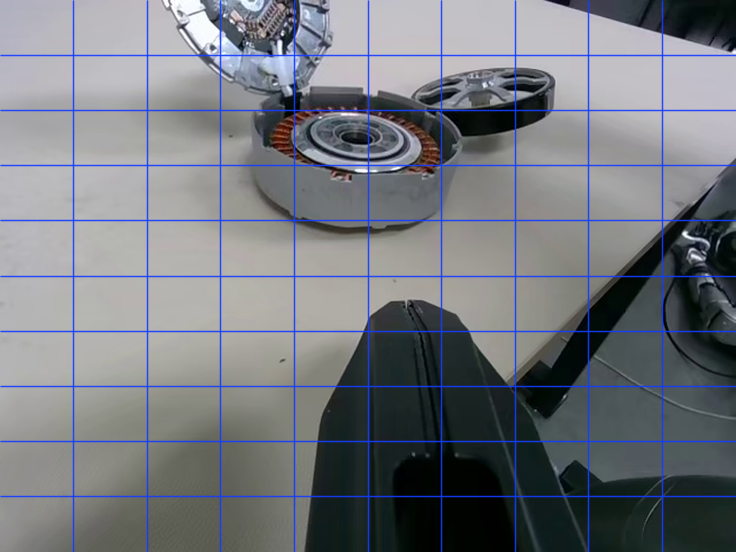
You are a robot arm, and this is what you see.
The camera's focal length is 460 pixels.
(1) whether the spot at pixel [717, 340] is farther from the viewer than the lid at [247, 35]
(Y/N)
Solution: Y
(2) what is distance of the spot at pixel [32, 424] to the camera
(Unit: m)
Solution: 0.114 m
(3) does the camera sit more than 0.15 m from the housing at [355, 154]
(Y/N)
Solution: Y
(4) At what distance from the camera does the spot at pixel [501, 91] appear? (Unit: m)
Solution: 0.255 m
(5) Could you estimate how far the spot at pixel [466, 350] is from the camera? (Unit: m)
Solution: 0.074 m
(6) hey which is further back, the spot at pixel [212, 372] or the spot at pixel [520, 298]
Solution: the spot at pixel [520, 298]
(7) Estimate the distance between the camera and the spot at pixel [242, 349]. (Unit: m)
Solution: 0.138 m
